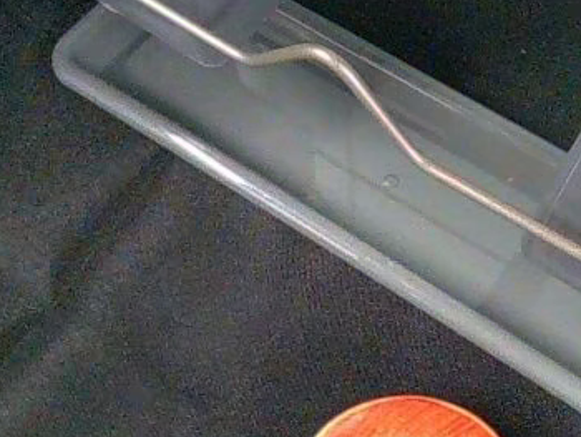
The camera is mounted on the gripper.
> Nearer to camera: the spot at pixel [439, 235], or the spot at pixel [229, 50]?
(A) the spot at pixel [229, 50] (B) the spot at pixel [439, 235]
A
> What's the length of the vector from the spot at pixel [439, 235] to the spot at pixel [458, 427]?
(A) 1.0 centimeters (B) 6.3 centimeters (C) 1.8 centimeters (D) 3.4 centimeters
B
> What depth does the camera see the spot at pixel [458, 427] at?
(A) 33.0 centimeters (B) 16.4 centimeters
B
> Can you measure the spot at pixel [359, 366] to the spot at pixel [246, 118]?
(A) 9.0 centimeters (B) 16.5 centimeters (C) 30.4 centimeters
A
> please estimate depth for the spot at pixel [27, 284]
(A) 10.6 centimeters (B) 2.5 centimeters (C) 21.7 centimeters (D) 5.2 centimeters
C
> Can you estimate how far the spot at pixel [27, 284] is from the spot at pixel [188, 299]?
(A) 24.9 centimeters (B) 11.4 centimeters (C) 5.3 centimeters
C
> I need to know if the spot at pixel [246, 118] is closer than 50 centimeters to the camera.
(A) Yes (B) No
A
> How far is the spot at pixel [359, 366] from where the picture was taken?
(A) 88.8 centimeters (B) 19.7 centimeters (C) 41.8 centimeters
B
